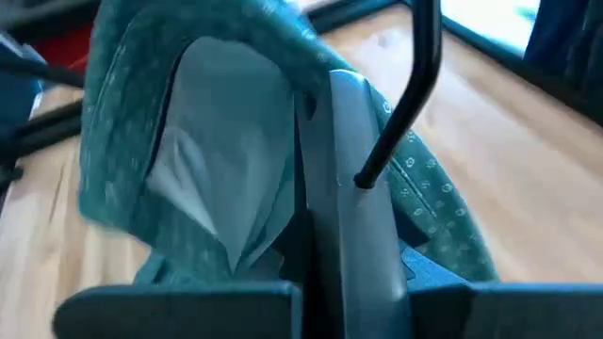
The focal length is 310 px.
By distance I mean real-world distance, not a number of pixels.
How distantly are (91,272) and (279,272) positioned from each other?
378 millimetres

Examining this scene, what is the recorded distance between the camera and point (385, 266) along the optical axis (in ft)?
0.212

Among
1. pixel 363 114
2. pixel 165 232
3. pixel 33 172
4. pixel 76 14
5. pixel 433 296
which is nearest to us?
pixel 433 296

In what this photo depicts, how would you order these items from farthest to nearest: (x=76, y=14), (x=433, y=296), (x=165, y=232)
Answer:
(x=76, y=14)
(x=165, y=232)
(x=433, y=296)

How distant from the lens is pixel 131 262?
13.45 inches

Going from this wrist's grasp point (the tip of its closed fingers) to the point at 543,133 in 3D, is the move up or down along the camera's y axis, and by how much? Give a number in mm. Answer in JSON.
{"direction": "up", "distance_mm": 60}

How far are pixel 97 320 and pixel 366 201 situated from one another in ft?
0.187

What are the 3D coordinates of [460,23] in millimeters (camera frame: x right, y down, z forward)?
(249, -231, 476)

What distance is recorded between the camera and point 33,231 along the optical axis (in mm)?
396

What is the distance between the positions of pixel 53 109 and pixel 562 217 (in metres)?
0.740

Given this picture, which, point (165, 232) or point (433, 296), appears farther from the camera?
point (165, 232)

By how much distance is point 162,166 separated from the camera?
0.600ft

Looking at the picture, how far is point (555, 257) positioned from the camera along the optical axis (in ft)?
0.875

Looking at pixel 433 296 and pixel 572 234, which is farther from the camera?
pixel 572 234

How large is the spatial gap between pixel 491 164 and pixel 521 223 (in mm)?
72

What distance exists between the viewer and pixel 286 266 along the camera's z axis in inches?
2.55

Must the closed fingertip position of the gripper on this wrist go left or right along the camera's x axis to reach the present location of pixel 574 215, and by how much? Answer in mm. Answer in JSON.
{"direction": "right", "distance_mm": 247}

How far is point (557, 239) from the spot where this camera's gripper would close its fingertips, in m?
0.282

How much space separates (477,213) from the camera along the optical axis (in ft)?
0.992

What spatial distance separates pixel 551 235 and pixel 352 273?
30.8cm

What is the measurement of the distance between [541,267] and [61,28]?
966 millimetres

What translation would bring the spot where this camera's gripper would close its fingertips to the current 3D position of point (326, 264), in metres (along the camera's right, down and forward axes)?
(-0.005, 0.004, -0.035)

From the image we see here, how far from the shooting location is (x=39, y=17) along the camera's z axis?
64.5 cm

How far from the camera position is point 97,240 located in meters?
0.369

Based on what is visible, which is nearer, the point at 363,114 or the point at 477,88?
the point at 363,114

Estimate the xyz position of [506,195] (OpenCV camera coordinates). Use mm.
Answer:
(209, 27, 309)

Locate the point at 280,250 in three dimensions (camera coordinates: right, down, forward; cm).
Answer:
(-0.5, 1.9, 7.2)
